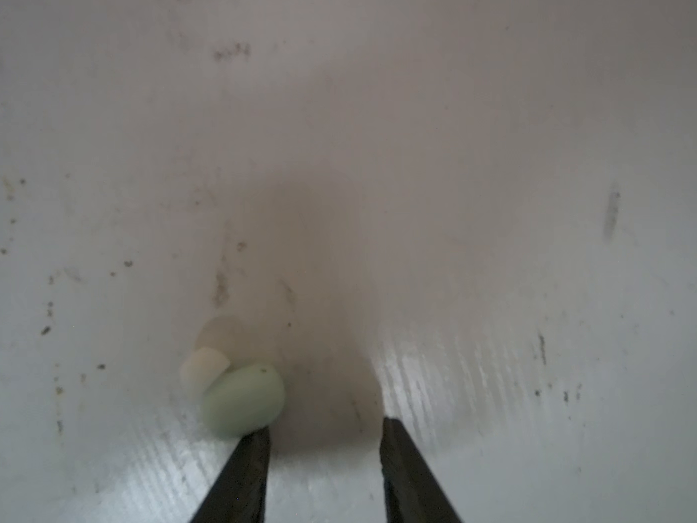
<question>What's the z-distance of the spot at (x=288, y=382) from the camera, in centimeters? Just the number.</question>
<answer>9.8</answer>
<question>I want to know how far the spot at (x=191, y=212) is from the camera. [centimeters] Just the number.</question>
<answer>8.6</answer>
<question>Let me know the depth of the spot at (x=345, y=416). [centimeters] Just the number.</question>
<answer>10.2</answer>
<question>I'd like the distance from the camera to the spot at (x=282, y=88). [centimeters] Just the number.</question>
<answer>8.6</answer>
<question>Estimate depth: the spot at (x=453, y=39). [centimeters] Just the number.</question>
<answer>9.2</answer>
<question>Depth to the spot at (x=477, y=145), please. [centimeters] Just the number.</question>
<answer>9.7</answer>
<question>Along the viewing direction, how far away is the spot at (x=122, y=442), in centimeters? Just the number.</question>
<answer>9.1</answer>
